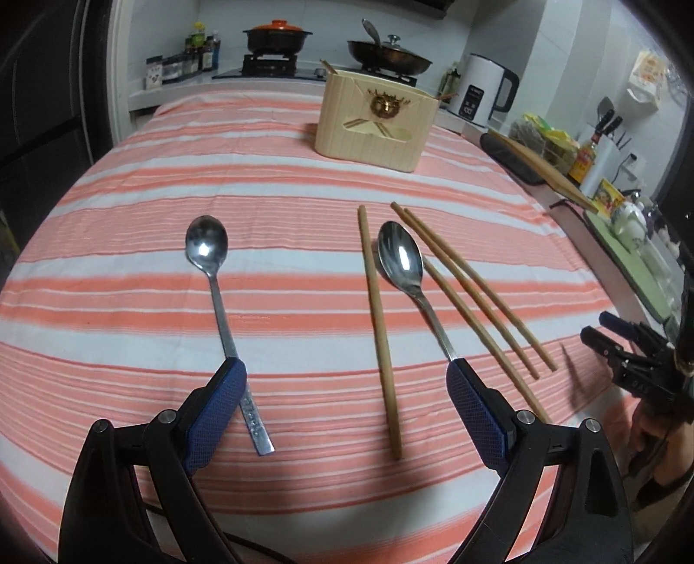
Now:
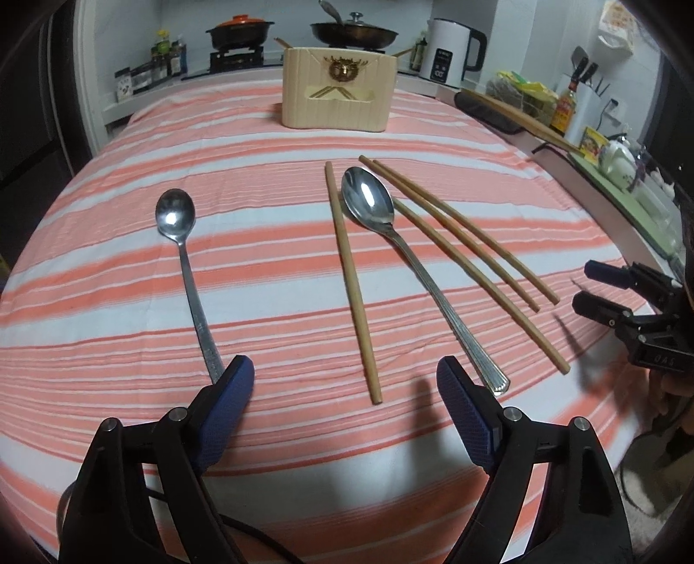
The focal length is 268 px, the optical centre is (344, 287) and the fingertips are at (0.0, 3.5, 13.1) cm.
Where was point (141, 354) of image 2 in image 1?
[172, 394]
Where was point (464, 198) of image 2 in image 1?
[484, 257]
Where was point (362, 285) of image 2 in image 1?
[391, 346]
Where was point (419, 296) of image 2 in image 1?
[439, 363]
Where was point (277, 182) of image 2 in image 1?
[311, 222]
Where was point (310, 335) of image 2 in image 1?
[343, 394]
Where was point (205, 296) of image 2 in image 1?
[240, 342]
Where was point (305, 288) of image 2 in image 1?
[339, 346]
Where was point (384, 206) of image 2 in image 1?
[415, 267]
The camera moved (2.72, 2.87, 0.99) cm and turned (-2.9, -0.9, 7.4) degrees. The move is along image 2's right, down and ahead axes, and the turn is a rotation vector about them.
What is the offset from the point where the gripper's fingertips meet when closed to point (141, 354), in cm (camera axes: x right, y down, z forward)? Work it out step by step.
Match in image 1: (172, 394)
Lens distortion: too large to triangulate
Estimated depth ≈ 11.8 cm
Right of the camera ≈ -11.7 cm
Down from the camera ≈ 3.9 cm
From the fingertips = (right, down, depth) - fingertips = (-11.7, 3.9, 11.8) - (0.0, 3.5, 13.1) = (-11.7, 0.4, -1.3) cm
Between the fingers? no
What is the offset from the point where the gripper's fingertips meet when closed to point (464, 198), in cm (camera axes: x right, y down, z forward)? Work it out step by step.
Match in image 1: (484, 257)
Lens distortion: too large to triangulate
Estimated depth ≈ 25.4 cm
Right of the camera ≈ 12.7 cm
Down from the camera ≈ -9.4 cm
From the fingertips = (right, down, depth) - fingertips = (12.7, -9.4, 25.4) - (0.0, 3.5, 13.1) = (12.7, -12.9, 12.3) cm
Between the fingers? no
